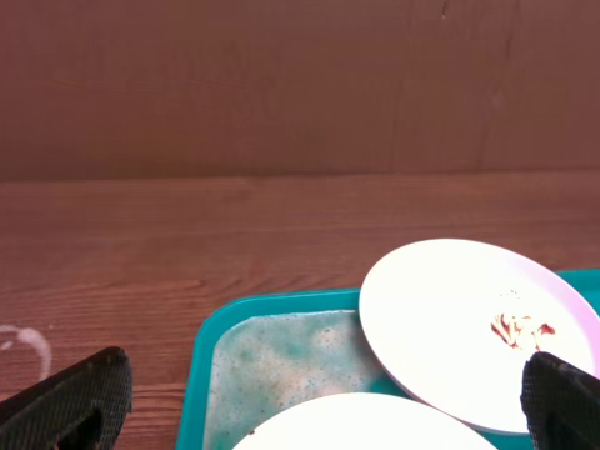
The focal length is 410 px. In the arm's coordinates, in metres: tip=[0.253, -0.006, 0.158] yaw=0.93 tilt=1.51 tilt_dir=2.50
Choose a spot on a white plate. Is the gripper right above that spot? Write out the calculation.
White plate: at (344, 420)
Going straight down, the gripper lands: below the picture
Gap right in the picture ≈ 0.012 m
Gap up in the picture ≈ 0.066 m
Picture right, in the arm's axes = (cos(yaw), sin(yaw)) = (cos(0.93), sin(0.93)) = (0.598, 0.802)
Picture up, in the arm's axes = (-sin(yaw), cos(yaw)) = (-0.802, 0.598)
Move = gap right * picture right + gap up * picture up = 0.012 * (0.598, 0.802) + 0.066 * (-0.802, 0.598) = (-0.046, 0.049) m
New position = tip + move = (0.253, -0.006) + (-0.046, 0.049) = (0.207, 0.043) m
Distance to move = sqrt((-0.046)^2 + 0.049^2) = 0.067 m
Lined up (within 0.02 m)? 0.067 >= 0.02, so no
